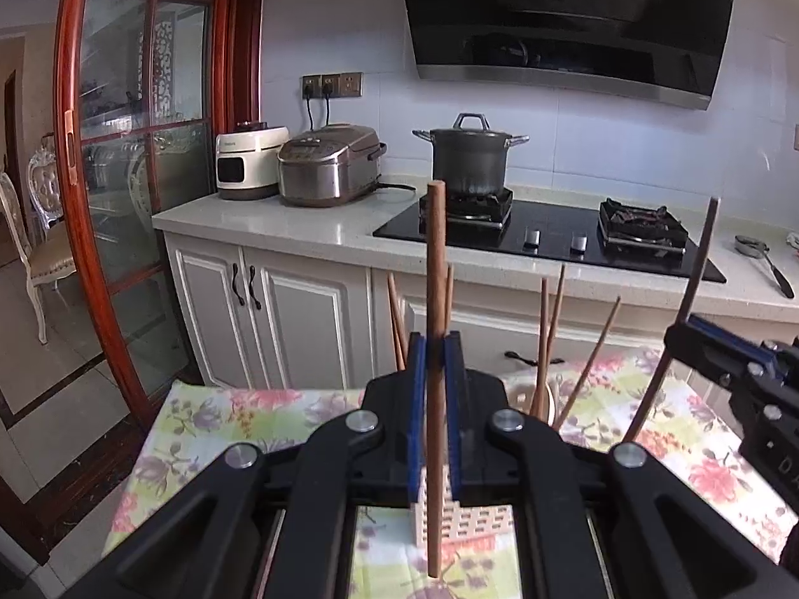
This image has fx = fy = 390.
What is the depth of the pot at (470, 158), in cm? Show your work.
True span: about 24.9 cm
Opposite edges: (416, 129), (505, 171)
Apparent span = sqrt((505 - 416)^2 + (171 - 129)^2) = 98 px
Distance = focal length * true span / apparent span = 390 * 24.9 / 98 = 99.1 cm
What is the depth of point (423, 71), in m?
1.120
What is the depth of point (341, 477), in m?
0.062
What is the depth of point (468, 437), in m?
0.078
